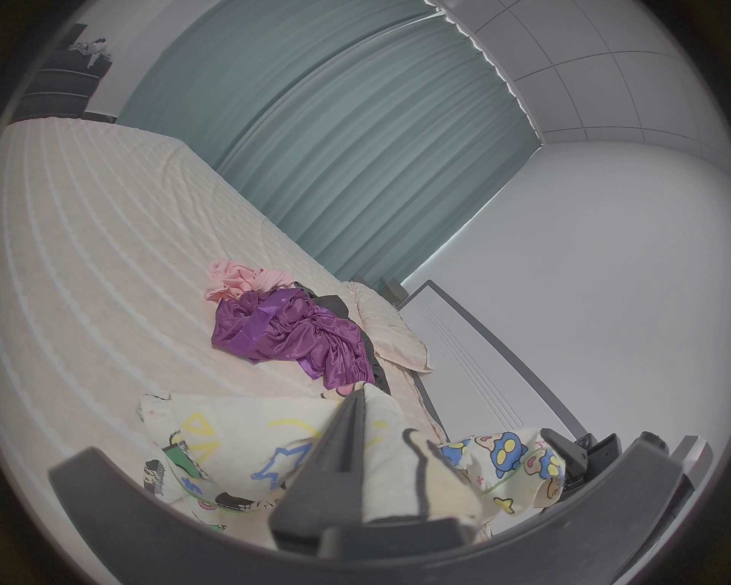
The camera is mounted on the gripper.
Measured from the camera, pixel (282, 223) is 5 ft away.
The camera sees pixel (356, 340) at a depth of 2 ft.
The depth offset of pixel (360, 218) relative to pixel (271, 371) is 4 ft.
